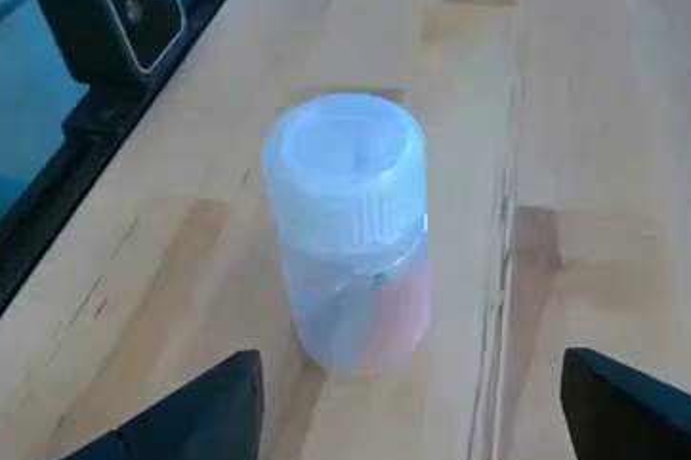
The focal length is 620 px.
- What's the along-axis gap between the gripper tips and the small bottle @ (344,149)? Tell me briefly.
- About 2.4 centimeters.
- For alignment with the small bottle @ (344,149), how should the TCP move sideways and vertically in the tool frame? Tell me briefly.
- Approximately 1.4 centimeters left and 3.6 centimeters up.
